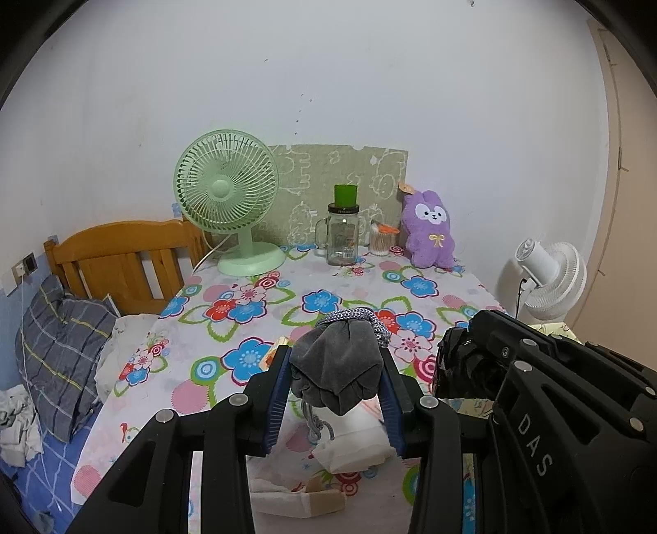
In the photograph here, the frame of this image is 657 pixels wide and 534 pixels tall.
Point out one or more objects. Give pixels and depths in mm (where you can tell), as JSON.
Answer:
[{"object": "grey pouch", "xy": [337, 370], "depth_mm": 102}, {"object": "speckled cord", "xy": [361, 314]}]

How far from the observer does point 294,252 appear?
666 millimetres

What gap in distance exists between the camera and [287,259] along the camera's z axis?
62.6 cm

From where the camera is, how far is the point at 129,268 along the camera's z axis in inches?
26.18

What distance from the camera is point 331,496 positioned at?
0.164 meters

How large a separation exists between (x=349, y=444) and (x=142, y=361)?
332 millimetres

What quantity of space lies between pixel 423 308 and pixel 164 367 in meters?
0.452

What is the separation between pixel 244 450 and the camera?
0.207 feet

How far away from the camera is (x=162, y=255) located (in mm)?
658

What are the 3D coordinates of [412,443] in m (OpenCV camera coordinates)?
(0.025, 0.047, 0.064)

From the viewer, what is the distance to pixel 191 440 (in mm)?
61

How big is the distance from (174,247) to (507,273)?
3.824 feet

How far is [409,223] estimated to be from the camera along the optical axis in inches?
23.90

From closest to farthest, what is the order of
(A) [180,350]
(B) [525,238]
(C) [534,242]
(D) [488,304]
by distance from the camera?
1. (A) [180,350]
2. (D) [488,304]
3. (C) [534,242]
4. (B) [525,238]

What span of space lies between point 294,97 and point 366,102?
184 millimetres

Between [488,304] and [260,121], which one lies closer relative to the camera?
[488,304]

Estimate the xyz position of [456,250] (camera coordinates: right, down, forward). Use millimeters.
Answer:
(402, -117, 738)

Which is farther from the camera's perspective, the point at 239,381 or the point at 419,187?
the point at 419,187
